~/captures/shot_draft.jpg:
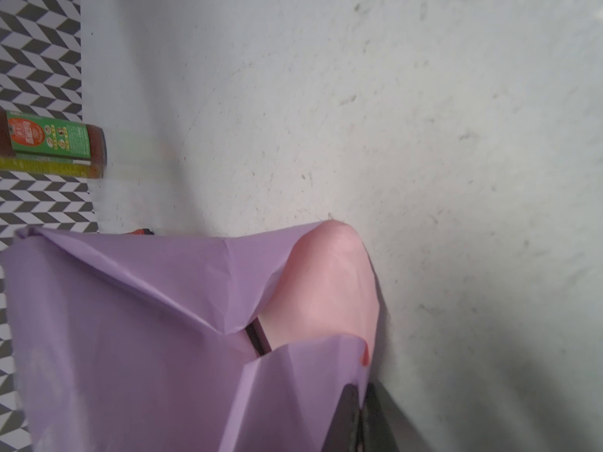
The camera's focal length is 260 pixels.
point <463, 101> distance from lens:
2.4 inches
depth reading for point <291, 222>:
4.6 inches
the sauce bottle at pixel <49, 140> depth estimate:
15.8 inches
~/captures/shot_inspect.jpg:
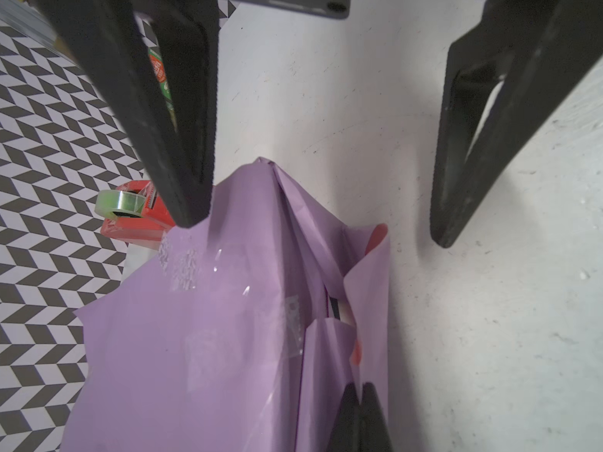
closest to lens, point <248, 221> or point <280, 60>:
point <248, 221>
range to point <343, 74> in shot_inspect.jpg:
8.9 inches
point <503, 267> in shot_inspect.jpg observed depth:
4.0 inches
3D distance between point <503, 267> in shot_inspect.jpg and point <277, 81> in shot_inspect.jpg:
11.3 inches
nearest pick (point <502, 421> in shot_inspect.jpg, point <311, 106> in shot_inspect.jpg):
point <502, 421> in shot_inspect.jpg
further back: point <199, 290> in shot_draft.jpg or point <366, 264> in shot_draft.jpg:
point <199, 290> in shot_draft.jpg
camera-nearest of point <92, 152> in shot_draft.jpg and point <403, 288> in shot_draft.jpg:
point <403, 288> in shot_draft.jpg
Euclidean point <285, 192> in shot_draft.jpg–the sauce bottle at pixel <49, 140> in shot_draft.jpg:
16.6 inches
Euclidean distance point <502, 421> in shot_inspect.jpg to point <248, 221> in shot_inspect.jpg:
5.1 inches
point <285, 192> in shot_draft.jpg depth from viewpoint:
4.7 inches
